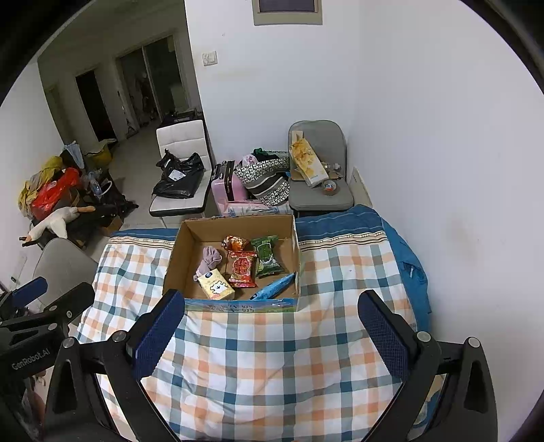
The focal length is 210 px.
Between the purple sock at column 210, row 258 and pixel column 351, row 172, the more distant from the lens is pixel column 351, row 172.
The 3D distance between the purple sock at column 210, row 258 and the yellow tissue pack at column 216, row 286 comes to 3.7 inches.
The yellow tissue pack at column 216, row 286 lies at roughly 20.1 inches from the camera.
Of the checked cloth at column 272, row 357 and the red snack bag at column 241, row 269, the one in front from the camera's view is the checked cloth.
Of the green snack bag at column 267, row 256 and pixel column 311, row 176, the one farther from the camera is pixel column 311, row 176.
